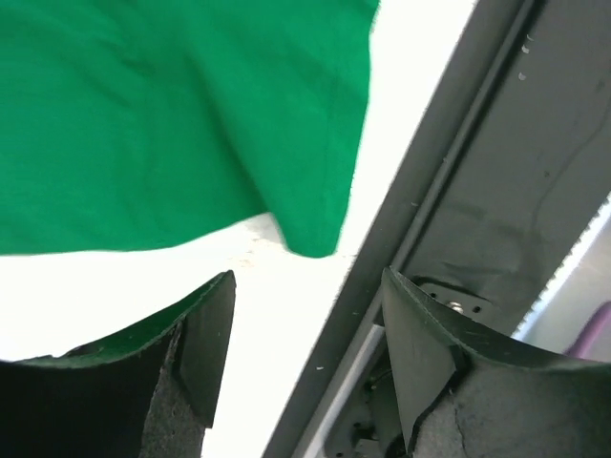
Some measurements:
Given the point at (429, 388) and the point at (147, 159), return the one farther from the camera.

the point at (147, 159)

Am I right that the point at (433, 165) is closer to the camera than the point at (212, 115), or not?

nope

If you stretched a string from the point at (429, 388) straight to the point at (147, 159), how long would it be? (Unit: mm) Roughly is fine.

about 202 mm

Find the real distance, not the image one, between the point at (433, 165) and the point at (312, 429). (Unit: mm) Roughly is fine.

about 260 mm

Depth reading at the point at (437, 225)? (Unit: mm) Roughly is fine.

about 264 mm

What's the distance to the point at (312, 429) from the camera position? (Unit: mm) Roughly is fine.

about 345 mm

